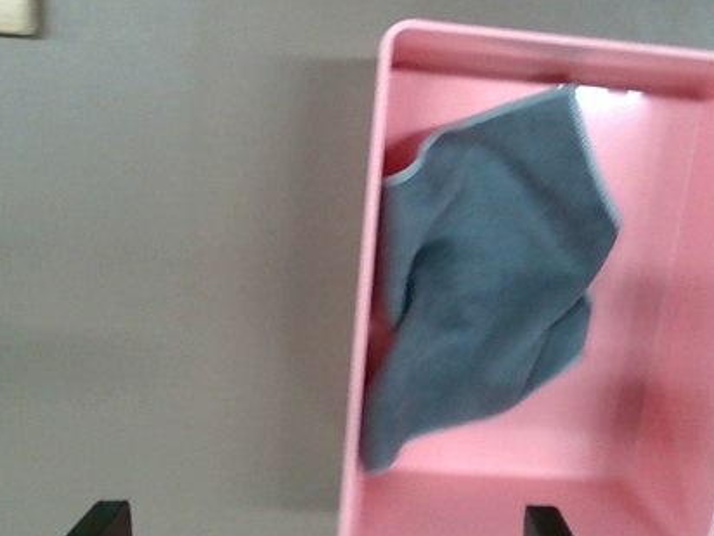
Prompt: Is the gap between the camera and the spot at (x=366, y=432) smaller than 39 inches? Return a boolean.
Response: true

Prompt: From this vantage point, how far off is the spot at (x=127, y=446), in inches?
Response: 19.8 inches

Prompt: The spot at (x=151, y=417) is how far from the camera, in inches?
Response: 19.6 inches

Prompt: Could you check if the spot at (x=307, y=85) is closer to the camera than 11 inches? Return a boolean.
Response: false

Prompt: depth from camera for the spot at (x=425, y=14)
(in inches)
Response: 17.6 inches

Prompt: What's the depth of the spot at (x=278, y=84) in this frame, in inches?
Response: 17.9 inches

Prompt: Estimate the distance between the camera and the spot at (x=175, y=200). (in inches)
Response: 18.4 inches

